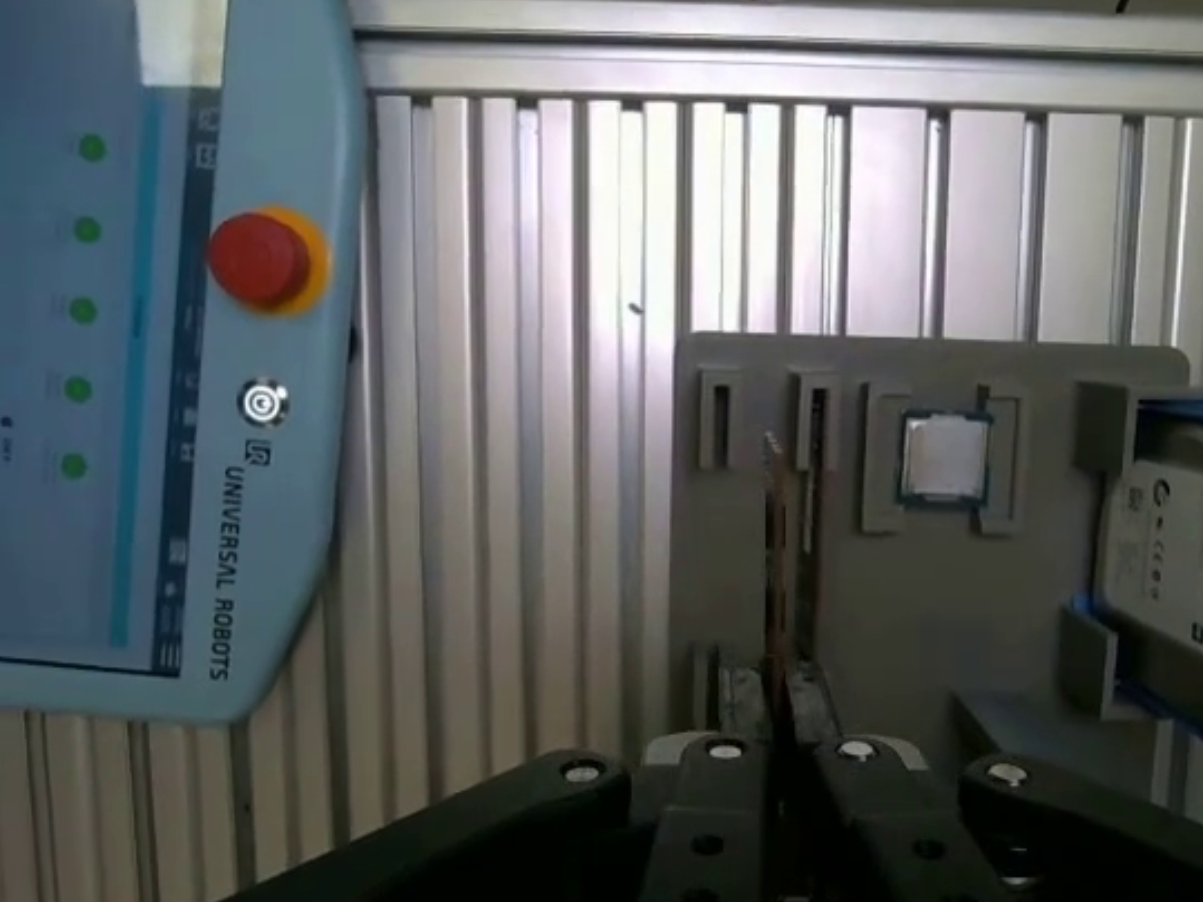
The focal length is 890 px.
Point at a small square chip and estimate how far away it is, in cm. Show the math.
Location: (949, 461)
Endpoints: (940, 503), (947, 414)
Size in the image = √((947 − 940)² + (503 − 414)²) = 89 px
True size ≈ 3.5 cm
Distance from the camera = focal length × true size ÷ size in the image = 890 × 3.5 ÷ 89 = 35.0 cm
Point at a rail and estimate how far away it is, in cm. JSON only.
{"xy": [884, 56], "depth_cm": 34.1}
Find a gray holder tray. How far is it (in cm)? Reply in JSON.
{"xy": [951, 639], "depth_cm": 36.0}
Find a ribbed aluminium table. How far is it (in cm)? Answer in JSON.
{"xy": [530, 347], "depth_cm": 34.5}
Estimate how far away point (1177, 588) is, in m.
0.301
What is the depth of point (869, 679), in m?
0.360
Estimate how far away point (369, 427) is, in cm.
34.4
